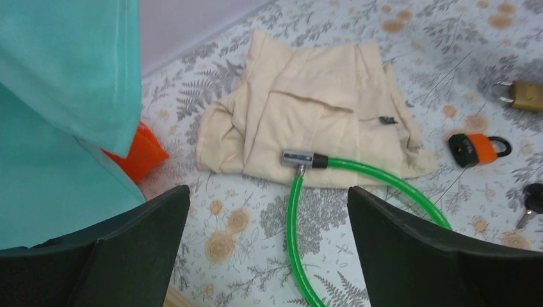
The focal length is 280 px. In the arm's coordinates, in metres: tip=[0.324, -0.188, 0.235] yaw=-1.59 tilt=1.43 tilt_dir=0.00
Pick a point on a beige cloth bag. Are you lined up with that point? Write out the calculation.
Beige cloth bag: pixel (312, 97)
Spot straight below the gripper: (293, 263)
Gap right in the image ≈ 0.036 m
Gap up in the image ≈ 0.198 m
Image right, in the arm's axes = (cos(yaw), sin(yaw)) = (cos(-1.59), sin(-1.59)) = (-0.019, -1.000)
Image up, in the arm's axes = (-sin(yaw), cos(yaw)) = (1.000, -0.019)
Move = gap right · image right + gap up · image up = 0.036 · (-0.019, -1.000) + 0.198 · (1.000, -0.019) = (0.197, -0.040) m
New position = tip + move = (0.324, -0.188) + (0.197, -0.040) = (0.521, -0.228) m
Length of the move = √(0.197² + (-0.040)²) = 0.201 m
Lined up (within 0.02 m)? 0.201 ≥ 0.02, so no
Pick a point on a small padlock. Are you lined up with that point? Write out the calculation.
Small padlock: pixel (472, 147)
Spot straight below the gripper: (293, 263)
Gap right in the image ≈ 0.238 m
Gap up in the image ≈ 0.134 m
Image right, in the arm's axes = (cos(yaw), sin(yaw)) = (cos(-1.59), sin(-1.59)) = (-0.019, -1.000)
Image up, in the arm's axes = (-sin(yaw), cos(yaw)) = (1.000, -0.019)
Move = gap right · image right + gap up · image up = 0.238 · (-0.019, -1.000) + 0.134 · (1.000, -0.019) = (0.129, -0.241) m
New position = tip + move = (0.324, -0.188) + (0.129, -0.241) = (0.453, -0.429) m
Length of the move = √(0.129² + (-0.241)²) = 0.273 m
Lined up (within 0.02 m)? 0.273 ≥ 0.02, so no
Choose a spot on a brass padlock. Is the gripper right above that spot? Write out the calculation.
Brass padlock: pixel (525, 98)
Spot straight below the gripper: (293, 263)
Gap right in the image ≈ 0.340 m
Gap up in the image ≈ 0.213 m
Image right, in the arm's axes = (cos(yaw), sin(yaw)) = (cos(-1.59), sin(-1.59)) = (-0.019, -1.000)
Image up, in the arm's axes = (-sin(yaw), cos(yaw)) = (1.000, -0.019)
Move = gap right · image right + gap up · image up = 0.340 · (-0.019, -1.000) + 0.213 · (1.000, -0.019) = (0.207, -0.344) m
New position = tip + move = (0.324, -0.188) + (0.207, -0.344) = (0.531, -0.532) m
Length of the move = √(0.207² + (-0.344)²) = 0.401 m
Lined up (within 0.02 m)? 0.401 ≥ 0.02, so no
